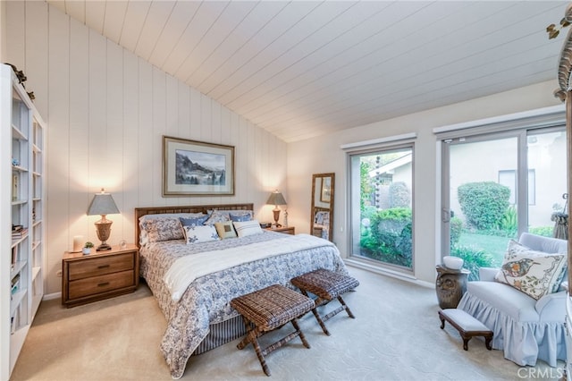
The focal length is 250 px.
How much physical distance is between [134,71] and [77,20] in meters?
0.80

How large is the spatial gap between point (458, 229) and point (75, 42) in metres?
5.63

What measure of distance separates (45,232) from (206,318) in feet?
8.48

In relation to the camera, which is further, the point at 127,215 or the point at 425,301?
the point at 127,215

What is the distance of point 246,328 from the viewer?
2.34 meters

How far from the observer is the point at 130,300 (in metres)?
3.06

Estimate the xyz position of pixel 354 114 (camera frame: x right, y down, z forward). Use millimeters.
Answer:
(1094, -1208, 3963)

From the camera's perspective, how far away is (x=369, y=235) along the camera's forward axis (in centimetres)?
444

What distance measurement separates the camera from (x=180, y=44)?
3.23m

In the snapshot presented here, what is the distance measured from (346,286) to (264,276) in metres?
0.86

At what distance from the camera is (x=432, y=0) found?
2037mm

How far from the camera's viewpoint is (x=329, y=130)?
15.3 feet

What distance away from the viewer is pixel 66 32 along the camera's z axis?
124 inches

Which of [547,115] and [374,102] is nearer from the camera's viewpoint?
[547,115]

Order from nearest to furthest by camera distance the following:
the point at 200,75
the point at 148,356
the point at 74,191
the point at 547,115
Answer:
the point at 148,356 → the point at 547,115 → the point at 74,191 → the point at 200,75

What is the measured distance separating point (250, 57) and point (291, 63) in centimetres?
54

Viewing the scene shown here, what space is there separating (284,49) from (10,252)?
3.02 metres

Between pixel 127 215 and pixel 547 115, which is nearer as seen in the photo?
pixel 547 115

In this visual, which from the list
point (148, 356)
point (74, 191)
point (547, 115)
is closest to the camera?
point (148, 356)

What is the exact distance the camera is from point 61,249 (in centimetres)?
316

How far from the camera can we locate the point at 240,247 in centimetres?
299

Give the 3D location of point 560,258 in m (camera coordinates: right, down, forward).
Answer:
(2.28, 0.57, 2.06)

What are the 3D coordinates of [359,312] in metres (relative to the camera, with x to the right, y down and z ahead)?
(0.83, 1.37, 2.77)
